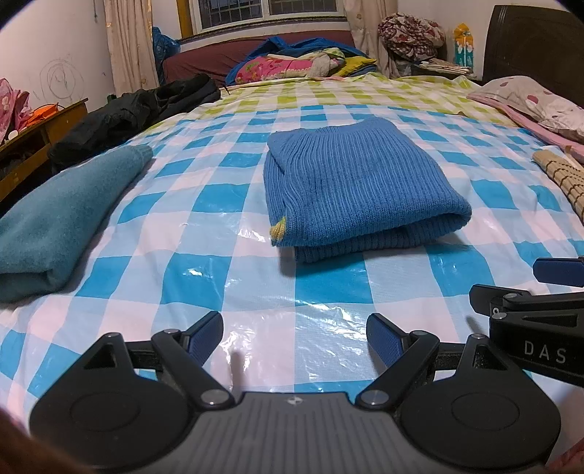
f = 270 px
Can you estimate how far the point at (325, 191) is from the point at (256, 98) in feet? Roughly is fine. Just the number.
2
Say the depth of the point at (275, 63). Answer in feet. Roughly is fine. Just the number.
5
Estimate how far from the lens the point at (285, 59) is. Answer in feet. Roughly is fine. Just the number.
5
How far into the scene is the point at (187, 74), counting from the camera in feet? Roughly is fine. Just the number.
6
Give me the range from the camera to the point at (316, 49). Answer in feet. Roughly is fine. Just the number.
5
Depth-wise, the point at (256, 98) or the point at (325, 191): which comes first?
point at (325, 191)
